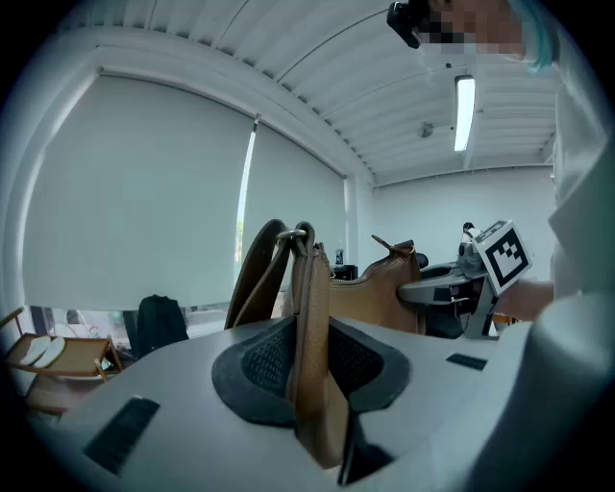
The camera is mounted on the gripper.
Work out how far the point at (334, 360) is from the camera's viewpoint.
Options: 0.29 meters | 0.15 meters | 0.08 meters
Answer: 0.08 meters
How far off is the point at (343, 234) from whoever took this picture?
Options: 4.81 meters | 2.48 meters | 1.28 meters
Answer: 2.48 meters
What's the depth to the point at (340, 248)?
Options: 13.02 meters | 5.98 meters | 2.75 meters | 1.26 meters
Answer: 1.26 meters
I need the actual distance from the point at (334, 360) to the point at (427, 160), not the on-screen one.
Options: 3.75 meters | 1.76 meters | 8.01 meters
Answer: 3.75 meters
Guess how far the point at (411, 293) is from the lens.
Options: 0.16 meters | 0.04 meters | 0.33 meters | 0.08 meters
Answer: 0.16 meters
